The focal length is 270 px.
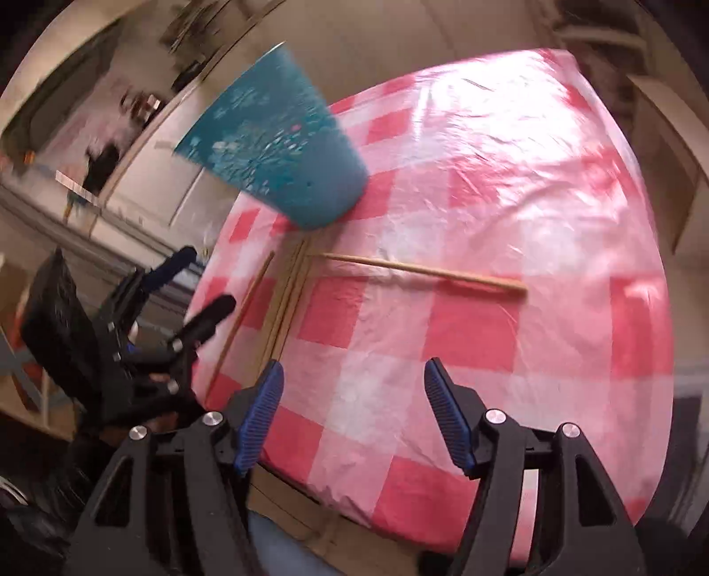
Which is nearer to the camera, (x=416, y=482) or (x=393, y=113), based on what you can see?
(x=416, y=482)

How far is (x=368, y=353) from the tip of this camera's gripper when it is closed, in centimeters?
3.9

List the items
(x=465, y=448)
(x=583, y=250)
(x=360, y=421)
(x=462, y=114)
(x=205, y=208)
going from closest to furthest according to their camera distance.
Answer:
(x=465, y=448) < (x=583, y=250) < (x=360, y=421) < (x=462, y=114) < (x=205, y=208)

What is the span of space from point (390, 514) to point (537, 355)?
0.11m

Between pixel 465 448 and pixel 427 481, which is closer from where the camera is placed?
pixel 465 448

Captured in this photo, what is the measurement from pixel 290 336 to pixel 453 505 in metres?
0.17

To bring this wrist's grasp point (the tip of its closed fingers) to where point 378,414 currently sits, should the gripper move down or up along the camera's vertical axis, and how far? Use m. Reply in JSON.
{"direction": "down", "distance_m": 0.030}

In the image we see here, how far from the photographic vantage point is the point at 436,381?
0.10 m

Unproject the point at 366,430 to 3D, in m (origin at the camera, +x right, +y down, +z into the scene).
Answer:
(0.007, 0.077, 0.145)

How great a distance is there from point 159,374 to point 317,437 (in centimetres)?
10.8

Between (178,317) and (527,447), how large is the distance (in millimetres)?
747

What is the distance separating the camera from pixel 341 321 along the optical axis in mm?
192

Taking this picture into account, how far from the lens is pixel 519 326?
0.390ft

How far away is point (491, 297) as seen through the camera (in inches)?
5.29

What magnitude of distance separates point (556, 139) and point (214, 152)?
259mm

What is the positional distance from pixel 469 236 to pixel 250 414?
0.15 meters

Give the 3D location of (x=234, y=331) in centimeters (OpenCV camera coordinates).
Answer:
(-12.6, 3.6, 26.6)

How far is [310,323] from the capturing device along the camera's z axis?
0.683ft

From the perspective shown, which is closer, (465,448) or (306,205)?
(465,448)

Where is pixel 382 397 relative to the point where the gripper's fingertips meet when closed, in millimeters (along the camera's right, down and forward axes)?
(15, 21, 19)

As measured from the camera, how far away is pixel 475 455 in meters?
0.06

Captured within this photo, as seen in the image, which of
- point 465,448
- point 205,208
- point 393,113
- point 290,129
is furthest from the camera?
point 205,208

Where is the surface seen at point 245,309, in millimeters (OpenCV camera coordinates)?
(-115, 13, 271)

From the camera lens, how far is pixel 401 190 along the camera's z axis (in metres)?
0.21

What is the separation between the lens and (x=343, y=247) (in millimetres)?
222

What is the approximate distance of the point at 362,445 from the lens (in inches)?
5.58

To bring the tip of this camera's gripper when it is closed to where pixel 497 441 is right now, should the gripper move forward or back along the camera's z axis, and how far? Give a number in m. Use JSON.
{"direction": "back", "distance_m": 0.068}
